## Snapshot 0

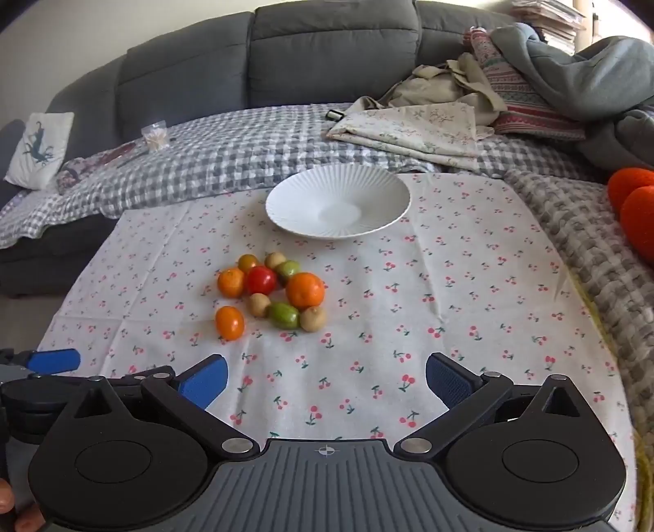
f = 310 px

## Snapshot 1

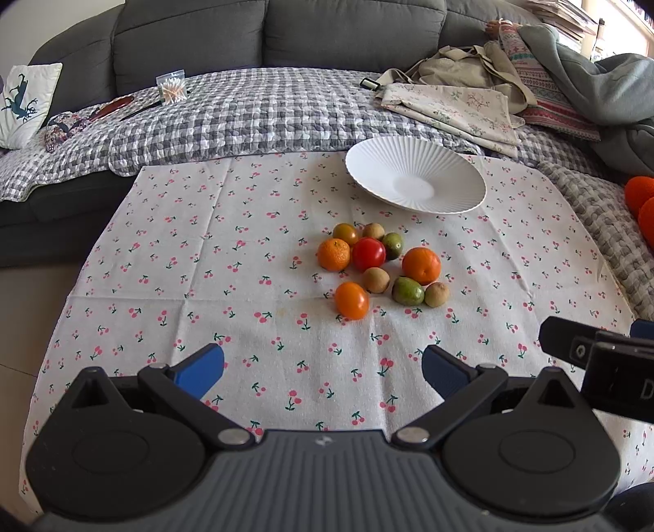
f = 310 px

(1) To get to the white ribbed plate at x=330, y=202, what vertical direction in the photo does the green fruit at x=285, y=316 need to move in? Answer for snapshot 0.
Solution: Up
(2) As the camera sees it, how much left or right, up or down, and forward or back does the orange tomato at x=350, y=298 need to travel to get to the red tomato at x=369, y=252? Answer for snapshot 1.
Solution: 2.3 cm right; 4.7 cm up; 3.7 cm forward
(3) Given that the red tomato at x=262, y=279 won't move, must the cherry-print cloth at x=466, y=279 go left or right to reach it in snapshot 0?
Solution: Left
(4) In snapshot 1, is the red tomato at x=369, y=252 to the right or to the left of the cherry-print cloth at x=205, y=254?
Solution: Right
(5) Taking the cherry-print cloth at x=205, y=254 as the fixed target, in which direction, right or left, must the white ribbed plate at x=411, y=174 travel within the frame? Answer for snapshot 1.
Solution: Left
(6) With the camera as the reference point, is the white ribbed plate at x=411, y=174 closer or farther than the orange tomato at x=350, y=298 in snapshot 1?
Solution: Farther
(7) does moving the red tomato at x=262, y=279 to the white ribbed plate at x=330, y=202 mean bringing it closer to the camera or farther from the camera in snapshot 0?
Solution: Farther
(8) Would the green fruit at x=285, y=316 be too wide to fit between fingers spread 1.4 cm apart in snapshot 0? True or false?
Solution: True
